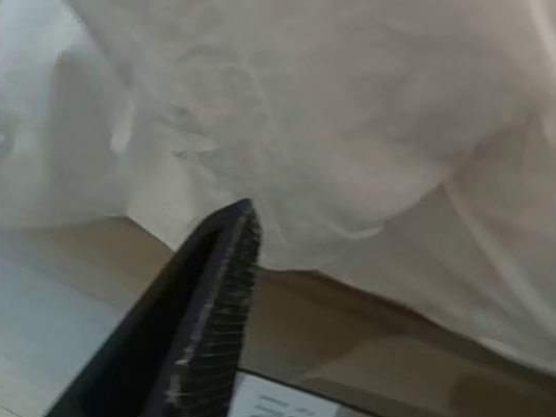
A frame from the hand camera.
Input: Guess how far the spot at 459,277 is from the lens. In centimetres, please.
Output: 46.5
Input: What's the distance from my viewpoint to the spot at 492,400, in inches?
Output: 32.7
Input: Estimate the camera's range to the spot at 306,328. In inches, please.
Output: 39.3
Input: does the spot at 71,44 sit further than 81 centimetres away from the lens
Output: No.
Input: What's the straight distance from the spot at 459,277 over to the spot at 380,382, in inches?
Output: 19.1
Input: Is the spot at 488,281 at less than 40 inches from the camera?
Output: Yes.
